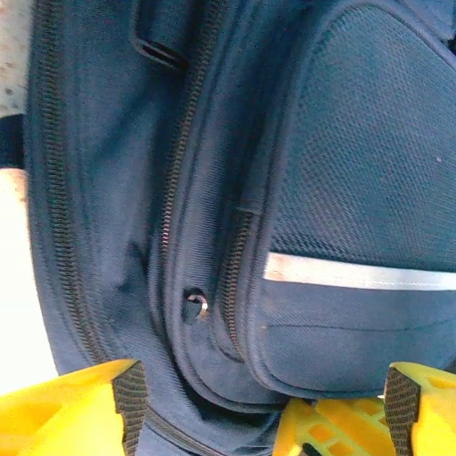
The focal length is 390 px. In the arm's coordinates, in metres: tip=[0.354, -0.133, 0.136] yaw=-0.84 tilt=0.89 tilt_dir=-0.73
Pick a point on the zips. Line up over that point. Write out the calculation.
Zips: at (170, 190)
Spot straight below the gripper: (101, 284)
Offset right in the image ≈ 0.024 m
Offset up in the image ≈ 0.031 m
Image right, in the arm's axes = (cos(yaw), sin(yaw)) = (cos(-0.84), sin(-0.84)) = (0.667, -0.745)
Image up, in the arm's axes = (-sin(yaw), cos(yaw)) = (0.745, 0.667)
Move = offset right * image right + offset up * image up = 0.024 * (0.667, -0.745) + 0.031 * (0.745, 0.667) = (0.039, 0.003) m
Goal = tip + move = (0.354, -0.133) + (0.039, 0.003) = (0.393, -0.130) m
Distance to move = sqrt(0.039^2 + 0.003^2) = 0.039 m
Lined up to begin with (within 0.02 m)? 0.039 >= 0.02, so no
